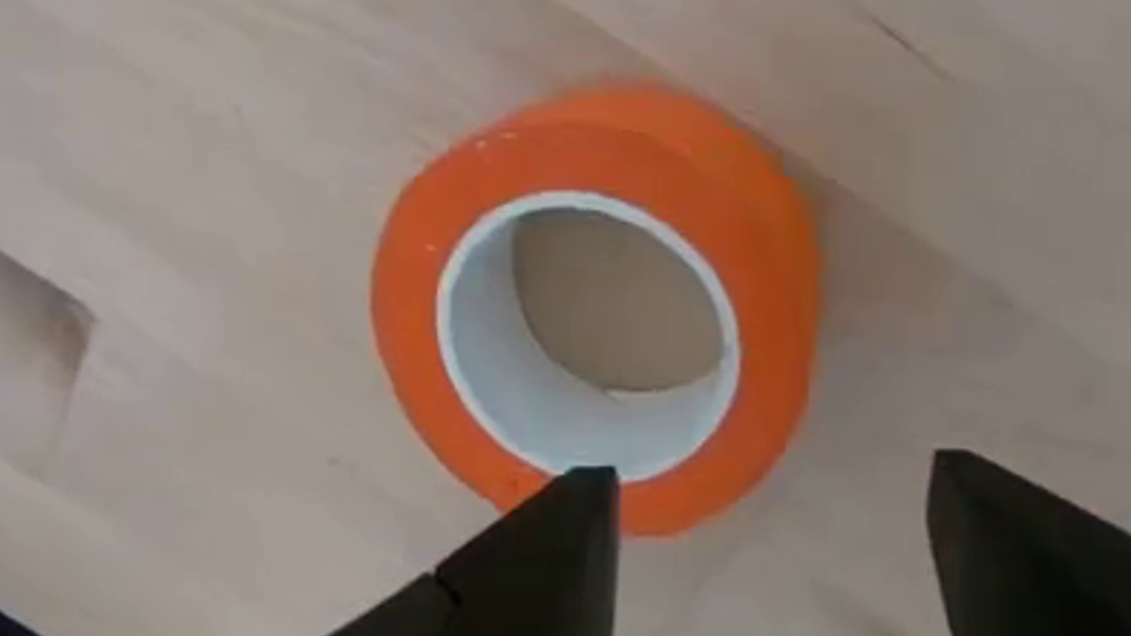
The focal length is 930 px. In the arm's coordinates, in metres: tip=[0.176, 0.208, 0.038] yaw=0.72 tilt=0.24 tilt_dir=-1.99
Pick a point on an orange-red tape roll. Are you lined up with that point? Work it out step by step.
Orange-red tape roll: pixel (597, 309)
Going straight down, the gripper lands at: (787, 422)
Gap right in the image ≈ -0.033 m
Gap up in the image ≈ 0.002 m
Image right, in the arm's axes = (cos(yaw), sin(yaw)) = (cos(0.72), sin(0.72)) = (0.752, 0.659)
Image up, in the arm's axes = (-sin(yaw), cos(yaw)) = (-0.659, 0.752)
Move = gap right * image right + gap up * image up = -0.033 * (0.752, 0.659) + 0.002 * (-0.659, 0.752) = (-0.026, -0.020) m
New position = tip + move = (0.176, 0.208) + (-0.026, -0.020) = (0.150, 0.188) m
Length of the move = sqrt((-0.026)^2 + (-0.020)^2) = 0.033 m
Lined up (within 0.02 m)? 0.033 >= 0.02, so no
